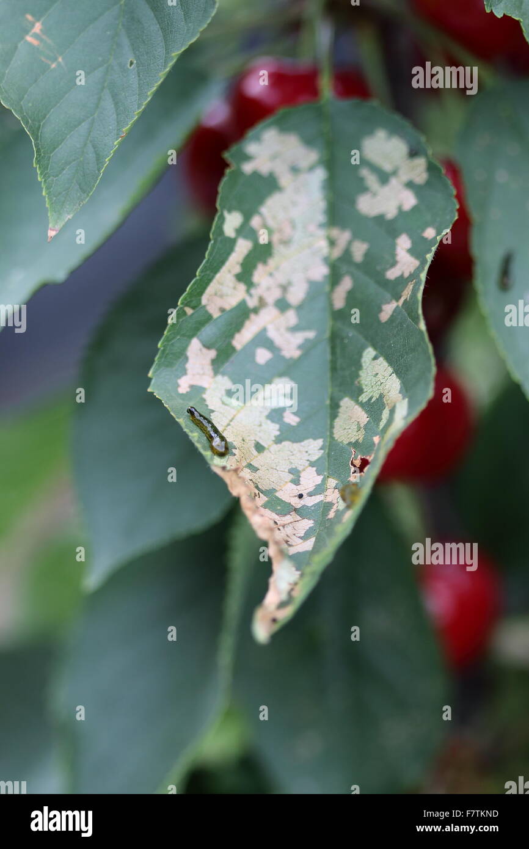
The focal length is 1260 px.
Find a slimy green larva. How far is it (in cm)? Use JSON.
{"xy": [210, 432], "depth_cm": 20.0}
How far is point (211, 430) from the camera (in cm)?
20.0
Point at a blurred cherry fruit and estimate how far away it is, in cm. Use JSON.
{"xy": [432, 435], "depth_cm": 29.0}
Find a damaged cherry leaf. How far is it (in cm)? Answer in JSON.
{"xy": [308, 324], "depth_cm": 21.2}
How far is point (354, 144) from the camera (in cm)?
22.8
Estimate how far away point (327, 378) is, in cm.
20.7
